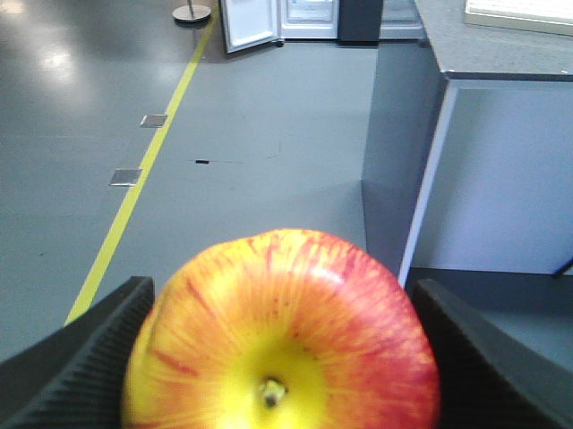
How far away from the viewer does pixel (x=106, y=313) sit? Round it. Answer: 9 centimeters
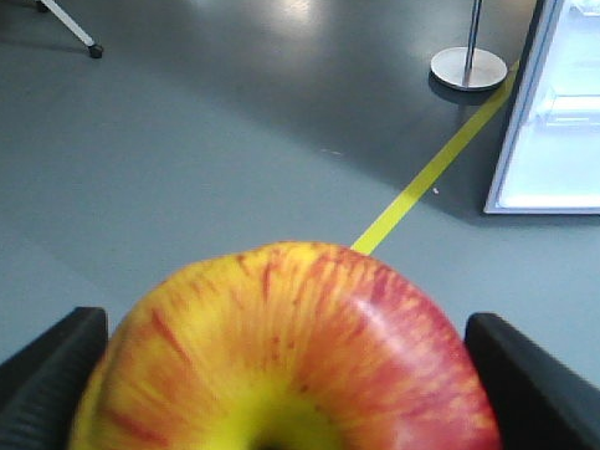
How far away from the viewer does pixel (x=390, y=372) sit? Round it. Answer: 9 centimeters
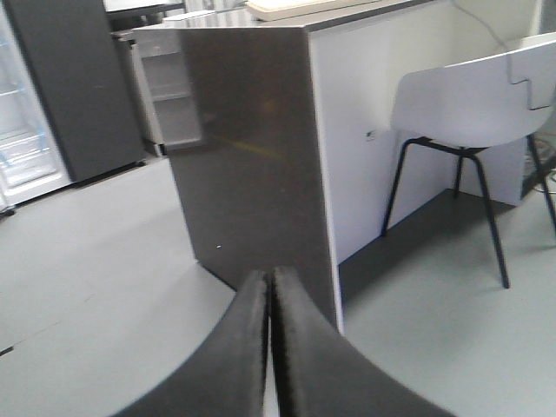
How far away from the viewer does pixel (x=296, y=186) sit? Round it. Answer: 106 centimeters
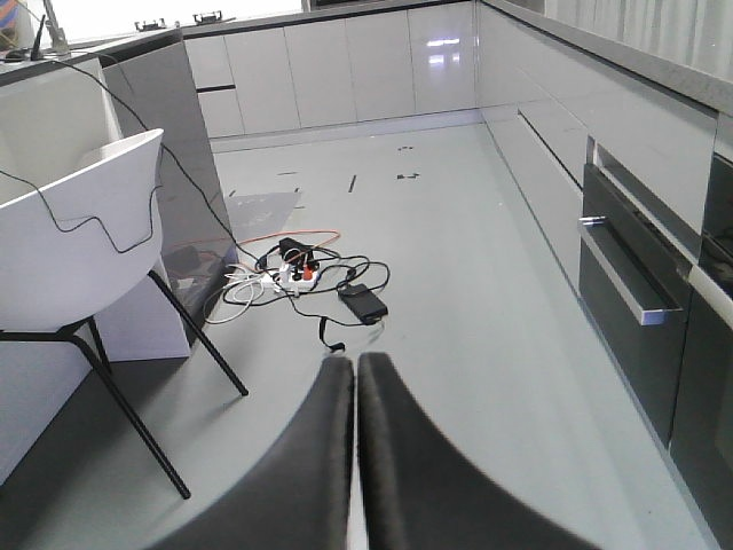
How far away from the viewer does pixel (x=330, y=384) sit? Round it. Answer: 10 centimeters
